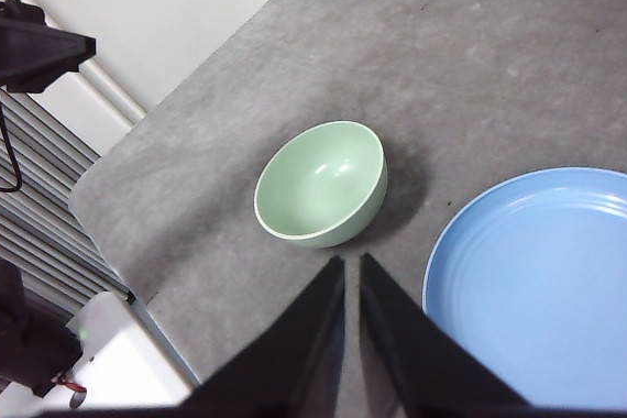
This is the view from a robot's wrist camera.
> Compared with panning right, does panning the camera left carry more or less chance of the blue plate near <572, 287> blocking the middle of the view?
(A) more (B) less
(B) less
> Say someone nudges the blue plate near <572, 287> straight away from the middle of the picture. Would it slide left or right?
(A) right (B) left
(A) right
